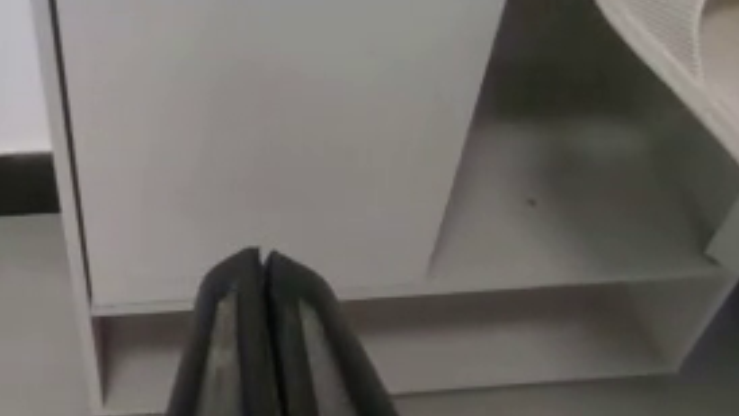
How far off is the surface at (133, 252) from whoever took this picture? 53.2 centimetres
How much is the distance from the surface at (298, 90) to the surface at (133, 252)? 14.6 centimetres
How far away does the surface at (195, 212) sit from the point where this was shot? 52.5 centimetres
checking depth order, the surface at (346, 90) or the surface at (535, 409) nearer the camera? the surface at (346, 90)
